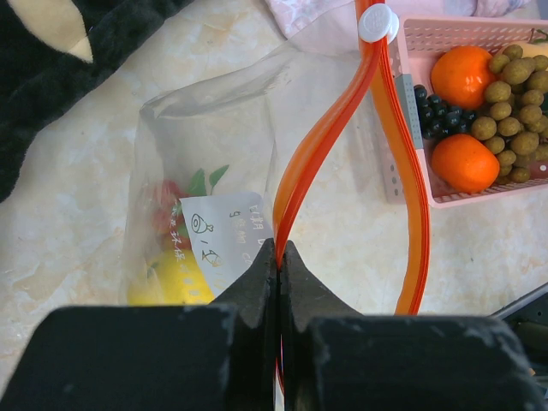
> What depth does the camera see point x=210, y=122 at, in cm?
roughly 36.2 cm
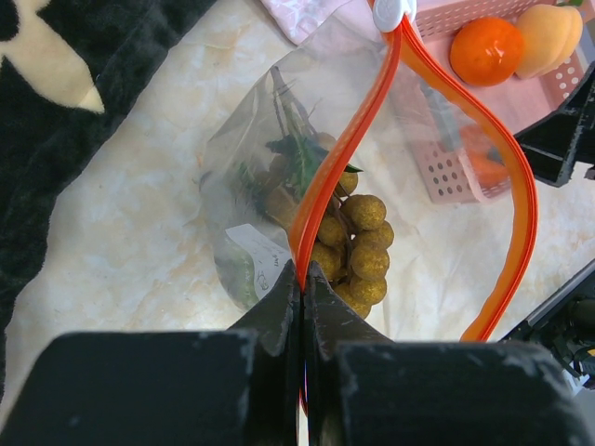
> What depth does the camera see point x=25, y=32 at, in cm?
roughly 20.1 cm
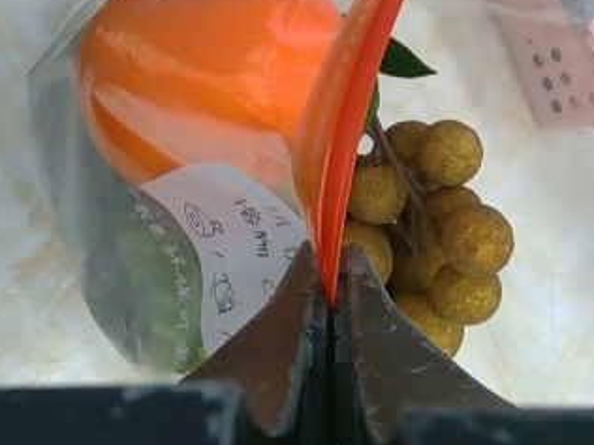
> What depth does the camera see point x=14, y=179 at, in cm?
roughly 33.2 cm
